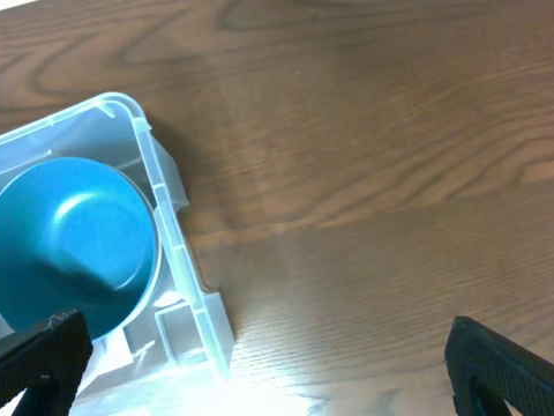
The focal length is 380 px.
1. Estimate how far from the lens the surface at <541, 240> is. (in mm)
398 millimetres
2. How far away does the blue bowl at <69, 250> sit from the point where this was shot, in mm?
387 millimetres
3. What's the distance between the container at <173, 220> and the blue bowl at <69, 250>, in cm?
17.1 centimetres
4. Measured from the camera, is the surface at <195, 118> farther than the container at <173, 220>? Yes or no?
Yes
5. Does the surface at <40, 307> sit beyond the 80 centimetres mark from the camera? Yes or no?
No
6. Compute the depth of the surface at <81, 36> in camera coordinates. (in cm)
44.4 centimetres
